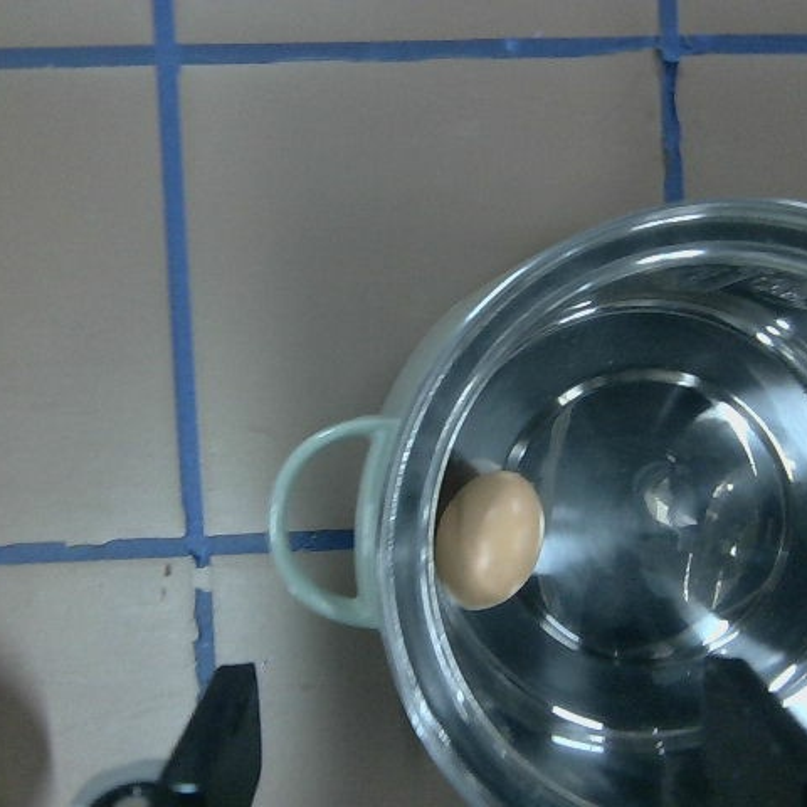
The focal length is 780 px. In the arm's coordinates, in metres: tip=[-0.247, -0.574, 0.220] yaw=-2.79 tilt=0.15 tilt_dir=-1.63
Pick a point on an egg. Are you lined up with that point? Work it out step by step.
Egg: pixel (490, 530)
Going straight down, the gripper lands at: (436, 587)
Error right in the picture ~ 0.025 m
Error up in the picture ~ 0.012 m
Picture right, in the arm's axes = (cos(yaw), sin(yaw)) = (cos(-2.79), sin(-2.79)) = (-0.939, -0.344)
Picture up, in the arm's axes = (-sin(yaw), cos(yaw)) = (0.344, -0.939)
Move = error right * picture right + error up * picture up = 0.025 * (-0.939, -0.344) + 0.012 * (0.344, -0.939) = (-0.019, -0.020) m
Goal = tip + move = (-0.247, -0.574) + (-0.019, -0.020) = (-0.266, -0.594) m
Distance to move = sqrt((-0.019)**2 + (-0.020)**2) = 0.028 m
Lined up (within 0.02 m)? 0.028 >= 0.02, so no
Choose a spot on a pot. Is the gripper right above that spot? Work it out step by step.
Pot: pixel (710, 379)
Going straight down, the gripper lands at: (436, 587)
Error right in the picture ~ 0.132 m
Error up in the picture ~ 0.072 m
Picture right, in the arm's axes = (cos(yaw), sin(yaw)) = (cos(-2.79), sin(-2.79)) = (-0.939, -0.344)
Picture up, in the arm's axes = (-sin(yaw), cos(yaw)) = (0.344, -0.939)
Move = error right * picture right + error up * picture up = 0.132 * (-0.939, -0.344) + 0.072 * (0.344, -0.939) = (-0.099, -0.113) m
Goal = tip + move = (-0.247, -0.574) + (-0.099, -0.113) = (-0.346, -0.687) m
Distance to move = sqrt((-0.099)**2 + (-0.113)**2) = 0.150 m
Lined up (within 0.02 m)? 0.150 >= 0.02, so no
